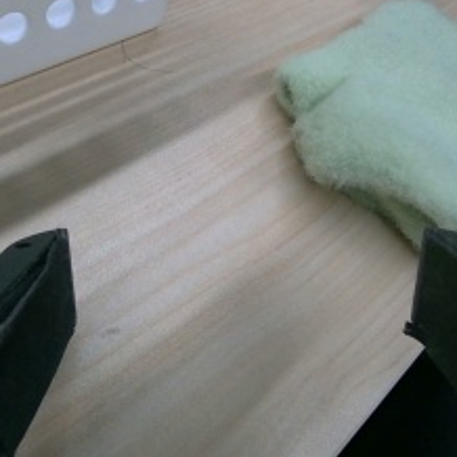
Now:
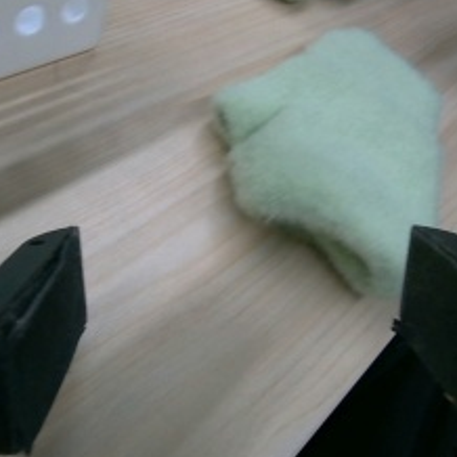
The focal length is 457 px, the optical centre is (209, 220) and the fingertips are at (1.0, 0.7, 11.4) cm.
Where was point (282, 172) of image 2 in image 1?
[353, 138]
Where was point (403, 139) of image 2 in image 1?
out of view
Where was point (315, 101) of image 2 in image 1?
[378, 71]
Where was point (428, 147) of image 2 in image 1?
out of view
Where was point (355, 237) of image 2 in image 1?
[428, 200]
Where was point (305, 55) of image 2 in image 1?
[363, 26]
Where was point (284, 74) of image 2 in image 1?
[344, 45]
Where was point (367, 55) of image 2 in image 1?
[425, 24]
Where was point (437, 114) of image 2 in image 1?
out of view
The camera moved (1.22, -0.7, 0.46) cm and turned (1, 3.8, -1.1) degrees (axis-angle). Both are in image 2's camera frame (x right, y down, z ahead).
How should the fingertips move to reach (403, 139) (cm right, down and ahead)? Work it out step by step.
Match in image 1: out of view, so can't triangulate
Estimated depth ≈ 16.2 cm
Right of the camera = (x - centre x) * depth / focal length = (403 - 209) * 16.2 / 457 = 6.9 cm
Down from the camera = (y - centre y) * depth / focal length = (139 - 220) * 16.2 / 457 = -2.9 cm
Offset = (right, down, depth) - fingertips = (6.9, -2.9, 16.2) - (1.0, 0.7, 11.4) = (5.9, -3.6, 4.8) cm
If I closed now, would that point be between the fingertips? no
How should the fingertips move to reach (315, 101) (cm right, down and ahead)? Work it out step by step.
Match in image 1: (378, 71)
Lens distortion: small
Without the rotation = (378, 71) rotated by (-1, -3.8, 1.1) degrees = (346, 86)
Parallax in x = 346 - 315 = 31 px
Pixels from centre = 346 - 209 = 137 px
Depth = (focal length * move right - pixels from centre * move ahead) / parallax = (457 * 1.22 - 137 * 0.46) / 31 = (557.54 - 63.02) / 31 = 494.52 / 31 = 16.0 cm
Right of the camera = (x - centre x) * depth / focal length = (315 - 209) * 16.0 / 457 = 3.7 cm
Down from the camera = (y - centre y) * depth / focal length = (101 - 220) * 16.0 / 457 = -4.2 cm
Offset = (right, down, depth) - fingertips = (3.7, -4.2, 16.0) - (1.0, 0.7, 11.4) = (2.7, -4.9, 4.6) cm
If I closed now, would that point be between the fingertips? no
